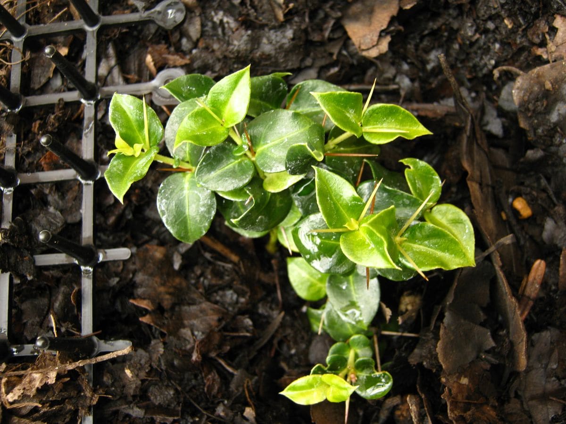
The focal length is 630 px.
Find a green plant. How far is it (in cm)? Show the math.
Location: (300, 199)
Endpoints: (116, 95), (404, 279)
Apparent size = sqrt((404 - 116)**2 + (279 - 95)**2) = 342 px
True size ~ 8.5 cm
Depth = focal length * true size / apparent size = 630 * 8.5 / 342 = 15.7 cm
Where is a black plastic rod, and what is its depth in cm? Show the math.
Location: (68, 345)
Endpoints: (35, 342), (96, 347)
Apparent size = sqrt((96 - 35)**2 + (347 - 342)**2) = 61 px
True size ~ 1.6 cm
Depth = focal length * true size / apparent size = 630 * 1.6 / 61 = 16.5 cm
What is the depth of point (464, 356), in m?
0.165
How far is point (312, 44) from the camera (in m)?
0.194
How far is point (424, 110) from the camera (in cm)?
19.1
